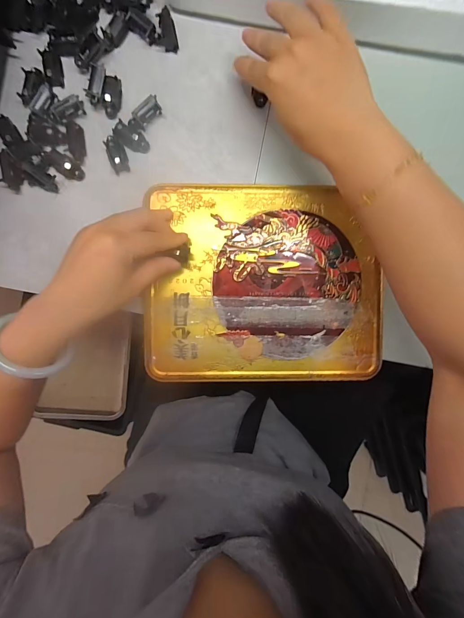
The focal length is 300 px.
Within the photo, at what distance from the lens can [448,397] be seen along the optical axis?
0.219 metres

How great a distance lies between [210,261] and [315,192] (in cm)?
12.5

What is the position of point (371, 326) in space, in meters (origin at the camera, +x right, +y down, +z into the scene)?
(0.141, 0.018, 0.307)

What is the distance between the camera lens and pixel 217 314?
300 mm

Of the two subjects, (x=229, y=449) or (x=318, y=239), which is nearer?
(x=318, y=239)

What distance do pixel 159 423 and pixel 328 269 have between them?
306 millimetres

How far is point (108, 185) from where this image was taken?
0.307 m

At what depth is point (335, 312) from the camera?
0.995ft

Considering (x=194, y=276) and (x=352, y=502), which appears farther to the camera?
(x=352, y=502)

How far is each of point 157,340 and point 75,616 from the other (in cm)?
19.2

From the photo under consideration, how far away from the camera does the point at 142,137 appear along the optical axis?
299 mm

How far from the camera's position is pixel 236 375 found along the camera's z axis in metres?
0.304

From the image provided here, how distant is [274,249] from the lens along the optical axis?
0.298 metres

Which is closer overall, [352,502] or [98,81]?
[98,81]

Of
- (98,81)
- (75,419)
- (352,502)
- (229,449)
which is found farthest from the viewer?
(352,502)

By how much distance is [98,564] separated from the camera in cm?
19.3

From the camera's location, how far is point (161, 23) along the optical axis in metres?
0.291

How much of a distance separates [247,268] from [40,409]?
0.770m

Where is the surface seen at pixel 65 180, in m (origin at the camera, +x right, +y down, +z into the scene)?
(-0.166, -0.127, 0.301)

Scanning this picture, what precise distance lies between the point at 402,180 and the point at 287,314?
0.146 metres

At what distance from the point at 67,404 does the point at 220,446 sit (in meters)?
0.607

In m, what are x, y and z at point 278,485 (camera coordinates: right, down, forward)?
(0.041, 0.154, 0.266)

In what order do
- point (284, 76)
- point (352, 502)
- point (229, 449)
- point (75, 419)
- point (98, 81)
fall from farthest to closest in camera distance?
point (352, 502), point (75, 419), point (229, 449), point (98, 81), point (284, 76)
